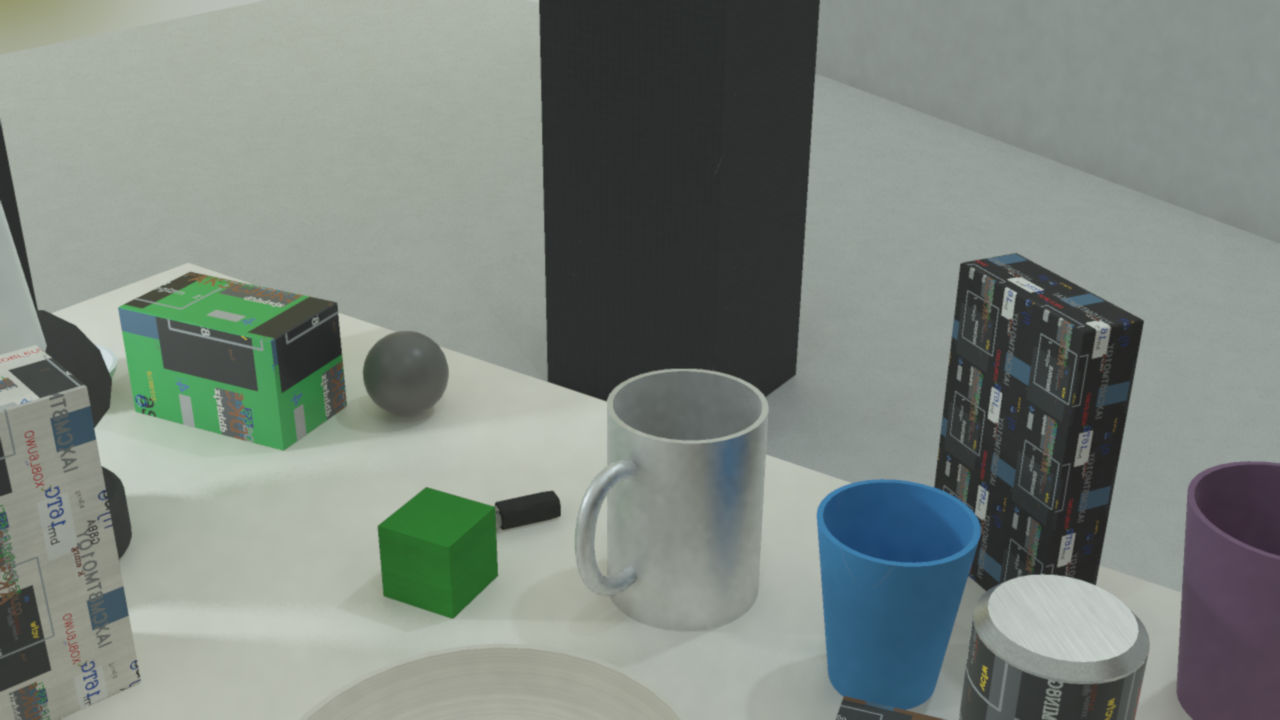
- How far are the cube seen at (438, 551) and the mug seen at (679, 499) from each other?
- 5.1 inches.
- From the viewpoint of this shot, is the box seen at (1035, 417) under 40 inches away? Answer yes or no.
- Yes.
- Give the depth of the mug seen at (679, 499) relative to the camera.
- 26.8 inches.
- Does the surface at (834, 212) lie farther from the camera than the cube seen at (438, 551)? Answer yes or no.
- Yes.
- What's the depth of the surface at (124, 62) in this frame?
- 198.7 inches.
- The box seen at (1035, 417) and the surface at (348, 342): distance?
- 21.3 inches.
